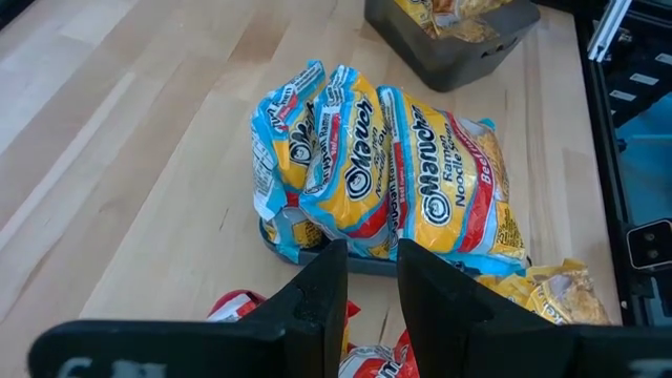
My fingers reach the red Maruchan packet @ (x=238, y=302) once I move 7.4 centimeters to the left, 8.4 centimeters down and 8.2 centimeters forward.
Measured along the approach axis, the fingertips are short of the yellow Maruchan packet @ (x=452, y=213) by 10.6 centimeters.
The left-right offset of the yellow Maruchan packet @ (x=452, y=213) with respect to the end effector is 6.2 centimeters to the right.
